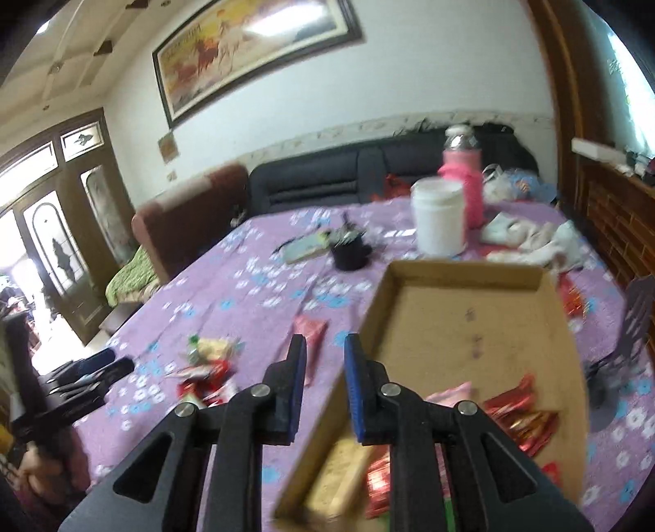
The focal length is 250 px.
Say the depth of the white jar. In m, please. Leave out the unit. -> 0.324
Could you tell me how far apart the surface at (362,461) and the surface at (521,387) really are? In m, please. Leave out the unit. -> 0.136
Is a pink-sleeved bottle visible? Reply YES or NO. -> YES
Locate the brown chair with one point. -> (184,217)
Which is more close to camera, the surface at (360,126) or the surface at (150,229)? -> surface at (150,229)
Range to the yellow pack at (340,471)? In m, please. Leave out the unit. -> 0.147
